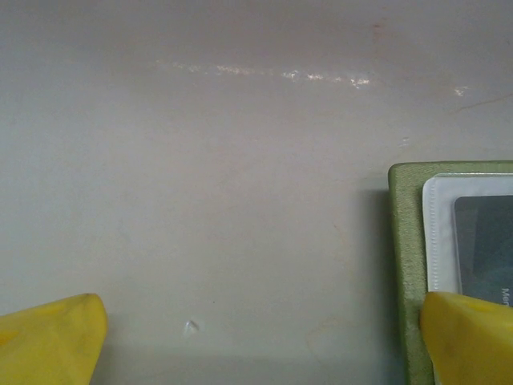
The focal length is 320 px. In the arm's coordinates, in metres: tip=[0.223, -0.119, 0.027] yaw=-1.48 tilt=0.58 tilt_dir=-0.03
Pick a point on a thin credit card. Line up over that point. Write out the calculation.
Thin credit card: pixel (483, 216)
Spot straight below the gripper: (258, 298)
Error right in the picture ≈ 0.072 m
Error up in the picture ≈ 0.027 m
Picture right, in the arm's axes = (cos(yaw), sin(yaw)) = (cos(-1.48), sin(-1.48)) = (0.091, -0.996)
Picture up, in the arm's axes = (-sin(yaw), cos(yaw)) = (0.996, 0.091)
Move = error right × picture right + error up × picture up = 0.072 × (0.091, -0.996) + 0.027 × (0.996, 0.091) = (0.033, -0.069) m
Target = tip + move = (0.223, -0.119) + (0.033, -0.069) = (0.256, -0.188) m
Distance to move = √(0.033² + (-0.069)²) = 0.076 m
Lined up already (within 0.02 m)? 0.076 ≥ 0.02, so no
